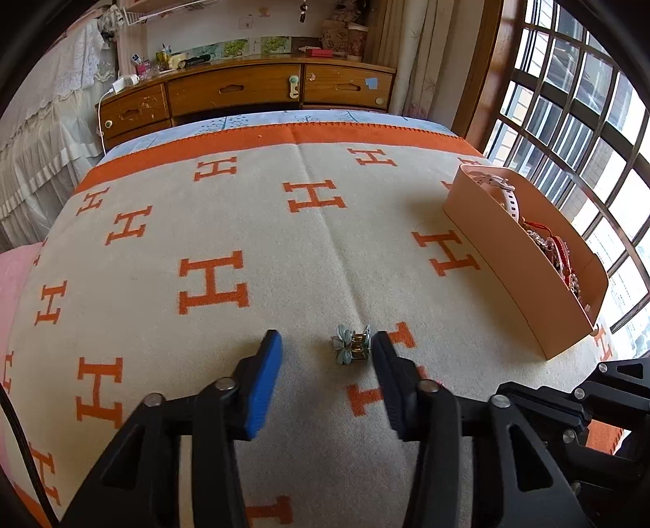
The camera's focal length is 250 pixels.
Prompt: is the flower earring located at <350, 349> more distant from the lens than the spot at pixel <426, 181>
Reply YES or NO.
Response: NO

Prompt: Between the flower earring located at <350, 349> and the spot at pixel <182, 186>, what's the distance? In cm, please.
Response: 21 centimetres or so.

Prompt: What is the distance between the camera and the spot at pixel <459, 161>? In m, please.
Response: Approximately 0.29 metres.

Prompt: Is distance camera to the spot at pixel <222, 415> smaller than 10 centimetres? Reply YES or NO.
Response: YES

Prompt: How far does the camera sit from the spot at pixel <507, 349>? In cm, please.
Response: Roughly 13 centimetres from the viewpoint.

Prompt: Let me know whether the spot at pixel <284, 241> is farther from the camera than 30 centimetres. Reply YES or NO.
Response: NO

